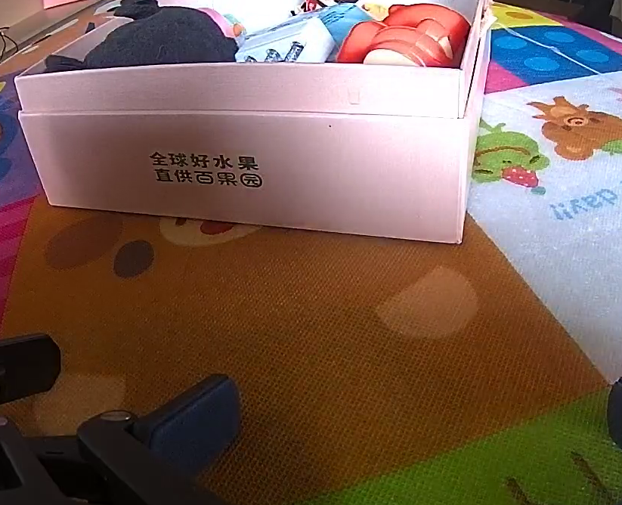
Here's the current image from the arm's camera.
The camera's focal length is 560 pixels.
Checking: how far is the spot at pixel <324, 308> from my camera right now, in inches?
about 7.4 inches
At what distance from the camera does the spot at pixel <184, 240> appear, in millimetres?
about 227 millimetres
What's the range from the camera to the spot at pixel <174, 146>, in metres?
about 0.215 metres
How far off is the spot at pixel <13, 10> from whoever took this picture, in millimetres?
about 2055 millimetres
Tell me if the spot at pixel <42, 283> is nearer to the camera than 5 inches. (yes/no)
no
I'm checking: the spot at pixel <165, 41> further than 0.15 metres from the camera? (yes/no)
yes
